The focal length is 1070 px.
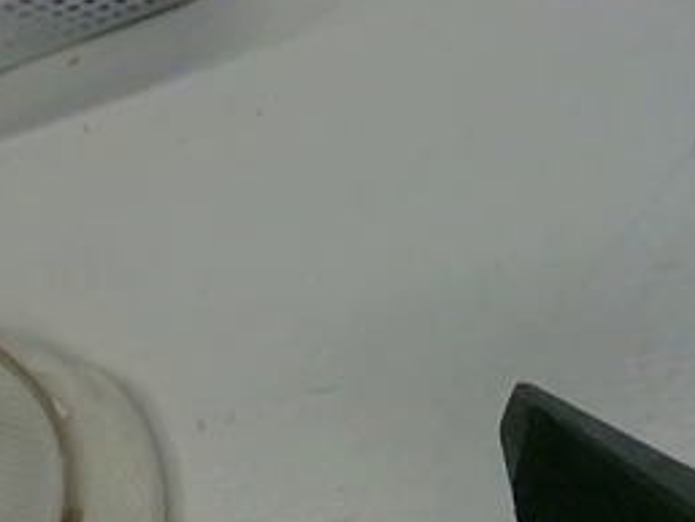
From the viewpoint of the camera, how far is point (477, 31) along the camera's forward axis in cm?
50.2

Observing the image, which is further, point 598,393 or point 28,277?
point 28,277

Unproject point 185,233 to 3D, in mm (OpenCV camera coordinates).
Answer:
(-82, -14, 530)

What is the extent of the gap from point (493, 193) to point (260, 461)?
0.156m

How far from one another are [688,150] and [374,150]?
0.135 meters

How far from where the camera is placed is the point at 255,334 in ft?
1.633

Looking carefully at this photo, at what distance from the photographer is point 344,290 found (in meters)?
0.487

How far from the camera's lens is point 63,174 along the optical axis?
1.877 ft

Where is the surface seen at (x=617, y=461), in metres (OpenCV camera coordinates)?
(0.027, 0.020, 0.113)

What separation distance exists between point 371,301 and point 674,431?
0.135 metres

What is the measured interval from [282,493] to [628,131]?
21.2cm

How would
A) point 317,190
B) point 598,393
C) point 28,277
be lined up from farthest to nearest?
point 28,277 > point 317,190 > point 598,393

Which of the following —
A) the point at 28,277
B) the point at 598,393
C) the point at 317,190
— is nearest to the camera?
the point at 598,393

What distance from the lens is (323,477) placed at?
46.4 cm

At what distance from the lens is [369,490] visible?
17.91 inches

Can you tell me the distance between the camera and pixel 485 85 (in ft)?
1.615

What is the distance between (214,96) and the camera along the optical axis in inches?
21.58

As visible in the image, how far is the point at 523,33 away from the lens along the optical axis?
0.493 metres

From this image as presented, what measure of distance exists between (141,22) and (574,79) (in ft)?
0.796

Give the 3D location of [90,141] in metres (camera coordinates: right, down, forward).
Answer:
(-0.141, -0.065, 0.572)

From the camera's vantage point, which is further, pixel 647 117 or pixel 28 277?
pixel 28 277

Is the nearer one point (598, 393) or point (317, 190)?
point (598, 393)

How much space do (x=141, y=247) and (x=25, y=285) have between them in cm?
7.4
